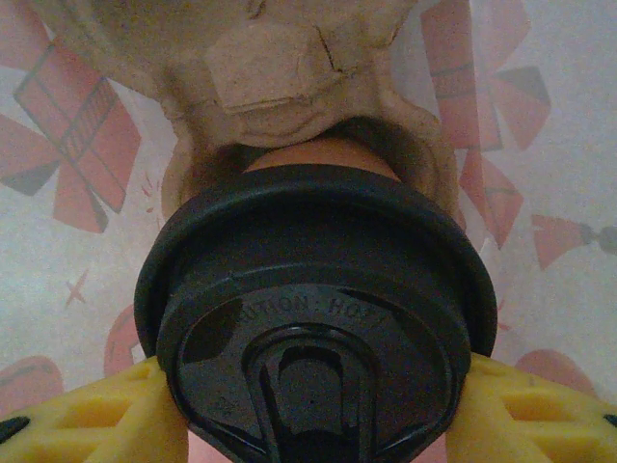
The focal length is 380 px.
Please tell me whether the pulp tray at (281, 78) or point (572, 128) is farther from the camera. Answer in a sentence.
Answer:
I think point (572, 128).
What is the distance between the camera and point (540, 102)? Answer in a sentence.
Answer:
It's roughly 0.15 m from the lens.
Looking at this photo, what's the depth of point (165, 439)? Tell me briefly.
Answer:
About 0.06 m.
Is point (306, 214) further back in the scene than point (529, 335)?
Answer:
no
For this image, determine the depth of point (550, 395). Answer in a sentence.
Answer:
Point (550, 395) sits about 0.07 m away.
